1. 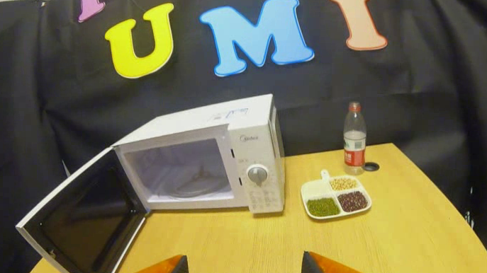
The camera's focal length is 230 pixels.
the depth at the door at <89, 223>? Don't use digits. Thirty-five centimetres.
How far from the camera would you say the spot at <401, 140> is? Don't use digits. Seventy-two centimetres.
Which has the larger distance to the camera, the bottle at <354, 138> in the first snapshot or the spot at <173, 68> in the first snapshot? The spot at <173, 68> in the first snapshot.
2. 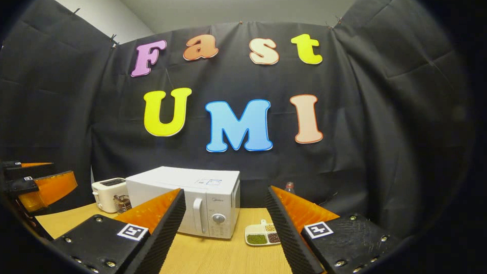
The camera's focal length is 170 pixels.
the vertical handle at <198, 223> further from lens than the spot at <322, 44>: No.
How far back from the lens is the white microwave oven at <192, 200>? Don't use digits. Forty-seven centimetres.
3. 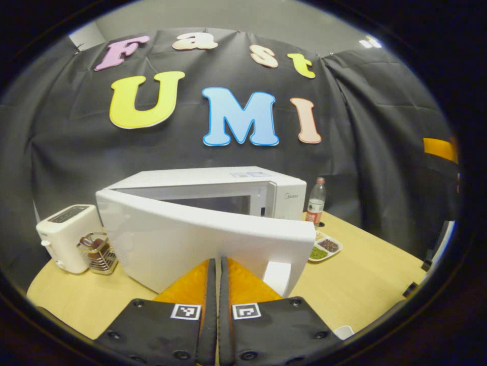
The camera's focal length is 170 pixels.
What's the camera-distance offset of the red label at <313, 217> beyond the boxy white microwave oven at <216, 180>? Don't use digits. Twenty-seven centimetres.
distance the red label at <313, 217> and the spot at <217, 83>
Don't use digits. Seventy-nine centimetres.
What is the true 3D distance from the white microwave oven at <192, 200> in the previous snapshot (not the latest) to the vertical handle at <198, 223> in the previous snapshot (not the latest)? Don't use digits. Nine centimetres.
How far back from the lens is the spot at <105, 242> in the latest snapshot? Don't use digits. Twenty-nine centimetres.
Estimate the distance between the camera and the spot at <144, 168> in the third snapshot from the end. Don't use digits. Fifty-nine centimetres.
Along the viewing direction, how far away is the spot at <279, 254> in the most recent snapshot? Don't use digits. Thirteen centimetres.
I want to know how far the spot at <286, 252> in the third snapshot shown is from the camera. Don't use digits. Thirteen centimetres.
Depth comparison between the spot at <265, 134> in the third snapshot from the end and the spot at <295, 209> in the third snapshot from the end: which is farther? The spot at <295, 209> in the third snapshot from the end.
